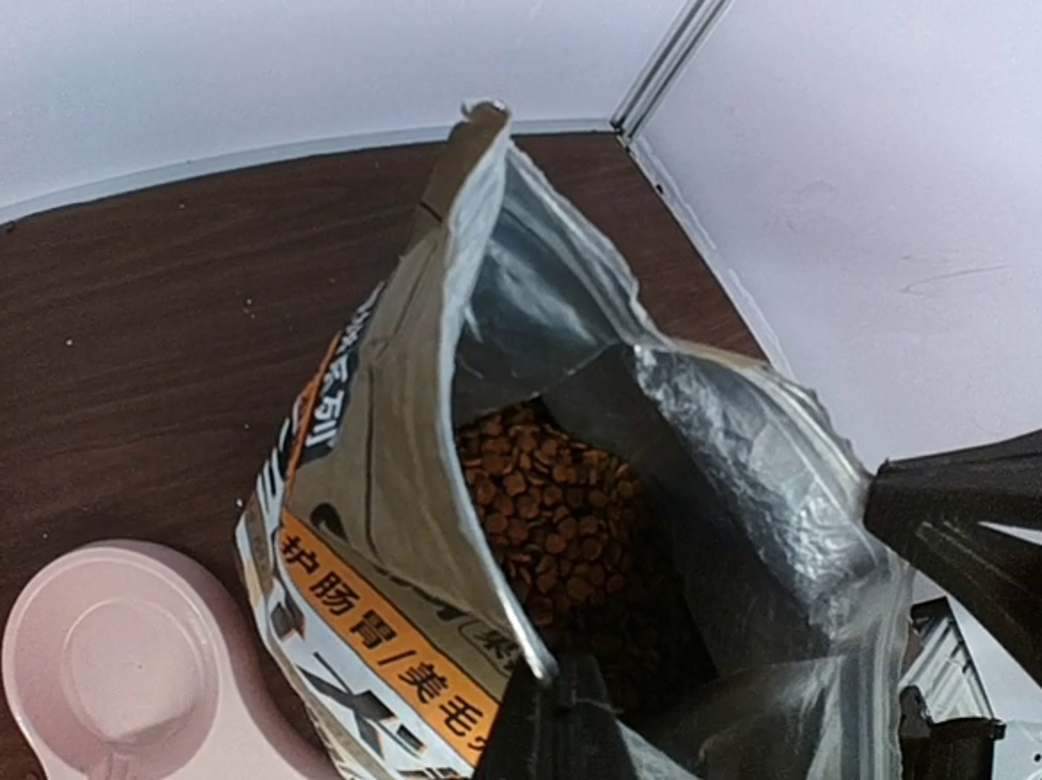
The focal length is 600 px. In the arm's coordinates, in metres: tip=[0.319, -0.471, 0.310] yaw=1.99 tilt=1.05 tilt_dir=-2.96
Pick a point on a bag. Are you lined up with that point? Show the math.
Bag: pixel (392, 620)
Where the gripper would land, going straight down: (365, 696)
Error right in the image ≈ -0.023 m (as if seen from straight overhead; perspective puts the point's pixel right of the landing spot)
Error up in the image ≈ 0.014 m
Image right, in the arm's axes = (cos(yaw), sin(yaw)) = (cos(1.99), sin(1.99)) = (-0.407, 0.913)
Image up, in the arm's axes = (-sin(yaw), cos(yaw)) = (-0.913, -0.407)
Move = error right · image right + error up · image up = -0.023 · (-0.407, 0.913) + 0.014 · (-0.913, -0.407) = (-0.003, -0.027) m
New position = tip + move = (0.319, -0.471) + (-0.003, -0.027) = (0.316, -0.498) m
Length of the move = √((-0.003)² + (-0.027)²) = 0.027 m
Lined up (within 0.02 m)? 0.027 ≥ 0.02, so no
